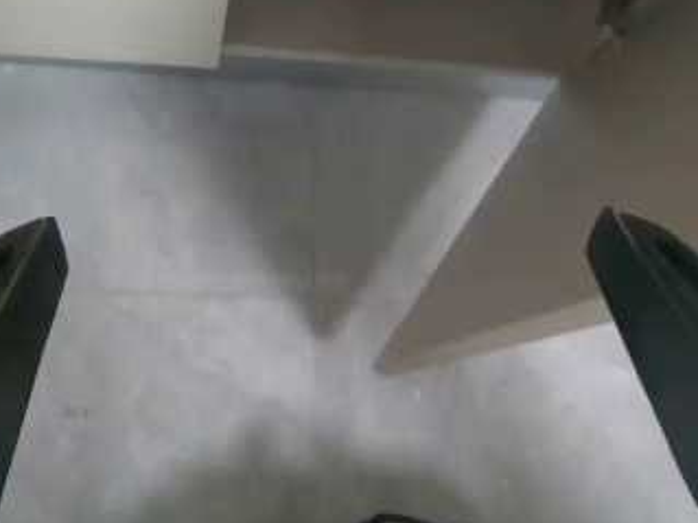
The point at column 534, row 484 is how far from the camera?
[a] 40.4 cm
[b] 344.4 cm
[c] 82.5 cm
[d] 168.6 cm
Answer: c
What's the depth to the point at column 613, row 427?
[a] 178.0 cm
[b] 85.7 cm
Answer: b
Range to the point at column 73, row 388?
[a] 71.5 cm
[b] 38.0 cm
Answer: a
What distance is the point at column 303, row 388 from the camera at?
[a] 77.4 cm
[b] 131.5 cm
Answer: a
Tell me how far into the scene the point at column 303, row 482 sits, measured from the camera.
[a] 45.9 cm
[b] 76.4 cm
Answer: b
